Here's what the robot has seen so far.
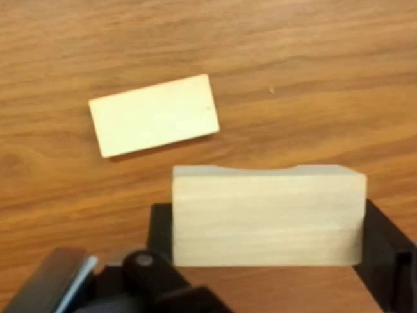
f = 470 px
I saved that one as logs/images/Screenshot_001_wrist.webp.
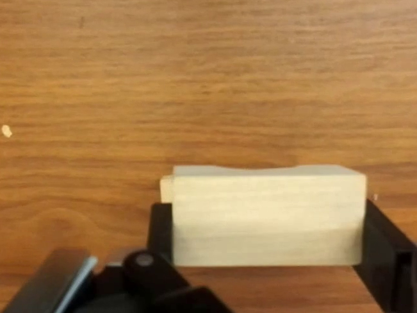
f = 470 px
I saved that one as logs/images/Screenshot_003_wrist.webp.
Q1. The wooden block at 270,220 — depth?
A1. 152 mm

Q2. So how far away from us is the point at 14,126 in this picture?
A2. 210 mm

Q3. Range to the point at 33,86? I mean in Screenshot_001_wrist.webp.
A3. 240 mm

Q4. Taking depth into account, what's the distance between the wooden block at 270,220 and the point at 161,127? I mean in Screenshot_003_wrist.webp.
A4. 78 mm

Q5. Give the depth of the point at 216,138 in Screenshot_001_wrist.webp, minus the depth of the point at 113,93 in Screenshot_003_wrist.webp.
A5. 43 mm

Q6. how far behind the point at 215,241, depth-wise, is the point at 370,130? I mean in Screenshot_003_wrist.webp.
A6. 56 mm

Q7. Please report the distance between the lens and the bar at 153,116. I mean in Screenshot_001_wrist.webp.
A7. 232 mm

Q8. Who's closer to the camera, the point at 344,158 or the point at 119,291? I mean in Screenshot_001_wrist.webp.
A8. the point at 119,291

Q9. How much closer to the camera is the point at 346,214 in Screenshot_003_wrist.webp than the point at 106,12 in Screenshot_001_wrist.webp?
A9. 89 mm

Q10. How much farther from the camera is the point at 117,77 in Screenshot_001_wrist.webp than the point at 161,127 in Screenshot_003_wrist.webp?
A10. 35 mm

